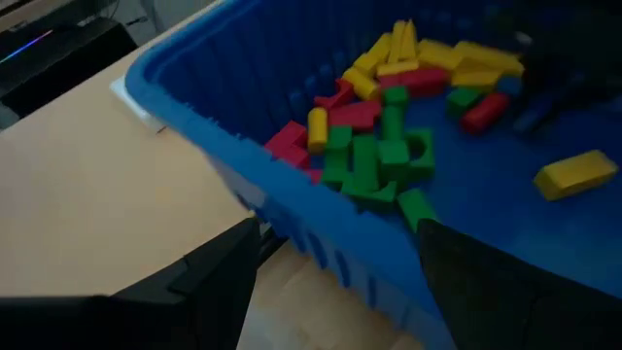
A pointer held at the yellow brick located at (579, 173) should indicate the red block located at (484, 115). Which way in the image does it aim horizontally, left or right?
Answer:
left
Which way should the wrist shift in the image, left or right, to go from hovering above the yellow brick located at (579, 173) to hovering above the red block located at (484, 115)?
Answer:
left
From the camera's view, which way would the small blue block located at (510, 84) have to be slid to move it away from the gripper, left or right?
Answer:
right
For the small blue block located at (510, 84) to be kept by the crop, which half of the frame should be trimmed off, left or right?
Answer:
left
